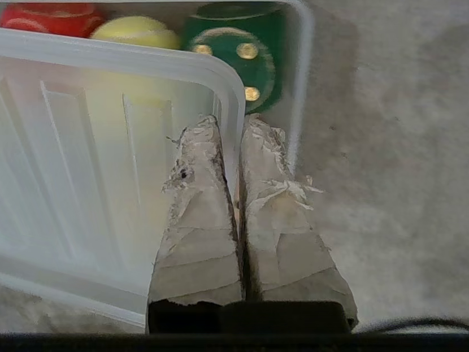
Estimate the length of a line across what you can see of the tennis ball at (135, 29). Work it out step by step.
Physical span: about 4.0 cm
Opposite edges: (101, 25), (176, 35)
Apparent span = sqrt((176 - 101)^2 + (35 - 25)^2) = 76 px
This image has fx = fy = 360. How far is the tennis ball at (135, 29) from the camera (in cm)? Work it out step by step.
Distance from the camera = focal length * physical span / apparent span = 360 * 4.0 / 76 = 18.9 cm
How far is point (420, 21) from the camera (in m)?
0.185
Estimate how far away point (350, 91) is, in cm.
21.3
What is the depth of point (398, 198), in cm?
24.0
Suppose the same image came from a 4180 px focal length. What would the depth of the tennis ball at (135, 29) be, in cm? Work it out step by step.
Distance from the camera = focal length * physical span / apparent span = 4180 * 4.0 / 76 = 220.0 cm
